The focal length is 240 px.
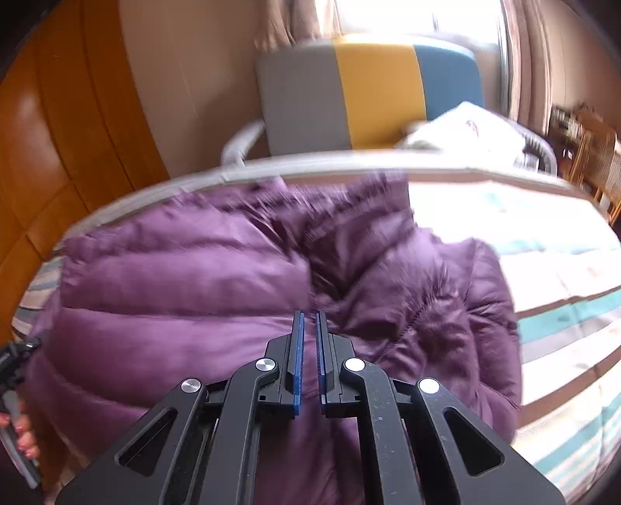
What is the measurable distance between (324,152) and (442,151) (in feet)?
1.884

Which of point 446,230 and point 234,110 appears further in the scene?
point 234,110

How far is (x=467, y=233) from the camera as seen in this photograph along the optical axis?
0.708 ft

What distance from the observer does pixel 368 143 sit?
95.1 centimetres

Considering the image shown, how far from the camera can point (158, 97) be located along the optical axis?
1.069 meters

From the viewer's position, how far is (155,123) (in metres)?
1.199

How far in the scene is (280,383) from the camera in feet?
0.239

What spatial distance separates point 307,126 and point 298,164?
0.689m

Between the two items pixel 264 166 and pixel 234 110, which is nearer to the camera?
pixel 264 166

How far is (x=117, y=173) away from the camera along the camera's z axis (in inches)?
39.95

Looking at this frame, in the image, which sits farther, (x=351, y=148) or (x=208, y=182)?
(x=351, y=148)

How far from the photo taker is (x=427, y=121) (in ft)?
2.809

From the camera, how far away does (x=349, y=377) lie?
0.073 metres

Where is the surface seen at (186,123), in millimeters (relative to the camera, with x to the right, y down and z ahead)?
(-805, -901, 1223)

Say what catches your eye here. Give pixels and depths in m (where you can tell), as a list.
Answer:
- bedspread (562, 319)
- headboard (368, 89): 0.816 m
- white pillow (465, 132): 0.545 m

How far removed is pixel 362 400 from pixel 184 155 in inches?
70.25

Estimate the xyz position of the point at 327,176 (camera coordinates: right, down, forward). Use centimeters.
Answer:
(2.8, -13.1, 35.5)

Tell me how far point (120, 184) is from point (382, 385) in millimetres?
1609
